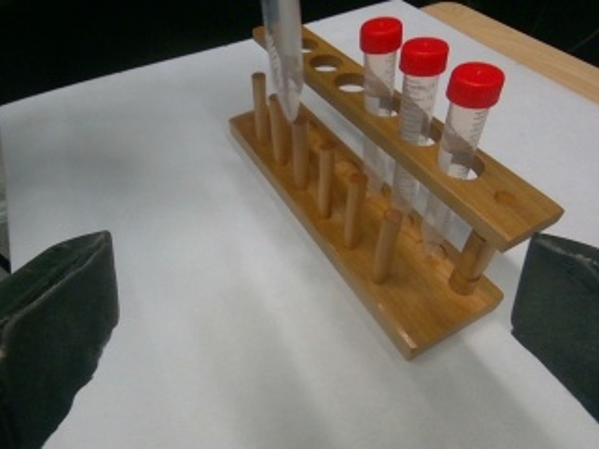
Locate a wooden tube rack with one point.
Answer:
(401,232)

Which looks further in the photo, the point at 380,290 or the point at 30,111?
the point at 30,111

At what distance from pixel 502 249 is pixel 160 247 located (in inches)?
8.25

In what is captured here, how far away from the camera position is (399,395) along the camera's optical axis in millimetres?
216

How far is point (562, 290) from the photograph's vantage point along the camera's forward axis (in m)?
0.077

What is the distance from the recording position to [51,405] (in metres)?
0.063

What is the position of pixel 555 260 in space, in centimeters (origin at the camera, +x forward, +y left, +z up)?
(7.8, -4.7, -0.7)

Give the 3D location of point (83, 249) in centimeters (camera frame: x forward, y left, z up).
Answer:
(7.5, 4.1, -0.5)

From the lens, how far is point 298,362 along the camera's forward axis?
0.227 m

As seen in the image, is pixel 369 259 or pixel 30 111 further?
pixel 30 111

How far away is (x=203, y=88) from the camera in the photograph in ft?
1.360

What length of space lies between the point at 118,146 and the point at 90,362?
319 mm

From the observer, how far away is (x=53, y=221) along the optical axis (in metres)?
0.294

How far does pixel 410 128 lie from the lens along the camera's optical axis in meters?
0.215

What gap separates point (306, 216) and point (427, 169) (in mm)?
98

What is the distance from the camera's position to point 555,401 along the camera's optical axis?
216mm

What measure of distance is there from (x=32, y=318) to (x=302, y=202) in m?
0.234
